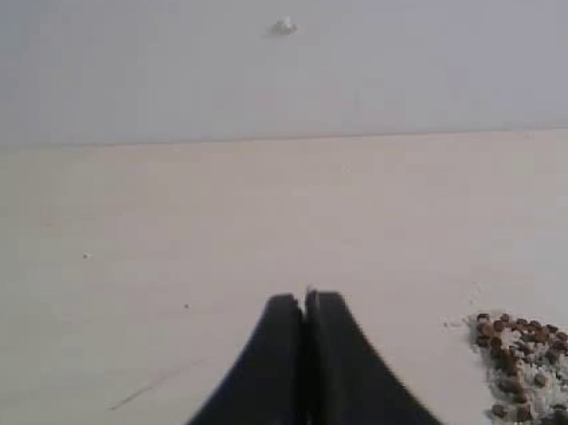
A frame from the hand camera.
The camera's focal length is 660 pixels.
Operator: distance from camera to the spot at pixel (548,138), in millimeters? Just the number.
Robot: 760
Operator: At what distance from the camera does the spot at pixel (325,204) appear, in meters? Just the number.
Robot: 0.605
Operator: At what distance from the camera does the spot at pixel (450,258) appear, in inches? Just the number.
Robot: 21.1
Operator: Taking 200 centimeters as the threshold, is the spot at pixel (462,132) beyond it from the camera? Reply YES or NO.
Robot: NO.
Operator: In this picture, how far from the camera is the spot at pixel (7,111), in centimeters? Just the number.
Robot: 66.8
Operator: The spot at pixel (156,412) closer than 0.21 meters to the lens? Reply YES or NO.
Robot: NO.
